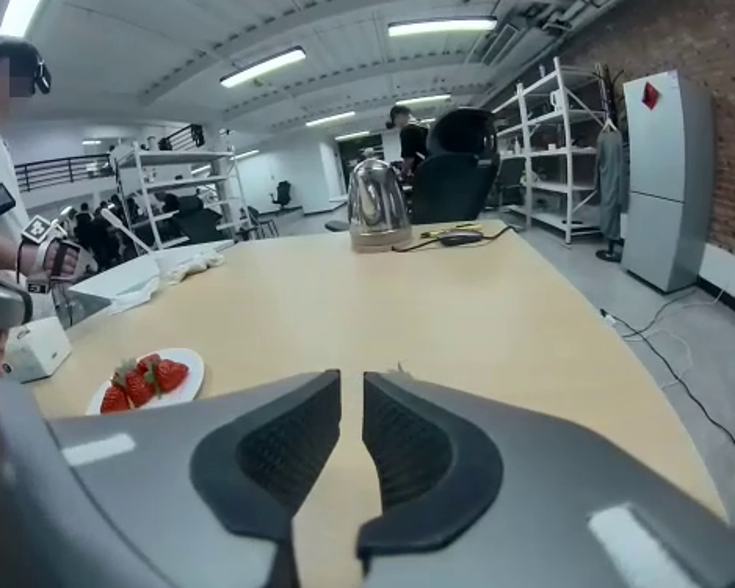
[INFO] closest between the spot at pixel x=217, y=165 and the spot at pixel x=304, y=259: The spot at pixel x=304, y=259
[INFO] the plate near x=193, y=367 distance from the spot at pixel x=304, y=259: 382 mm
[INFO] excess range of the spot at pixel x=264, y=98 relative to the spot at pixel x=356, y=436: 3039 mm
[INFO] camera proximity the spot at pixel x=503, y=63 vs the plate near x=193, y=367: The plate near x=193, y=367
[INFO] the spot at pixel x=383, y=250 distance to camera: 523 mm
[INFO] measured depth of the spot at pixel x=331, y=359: 242 mm
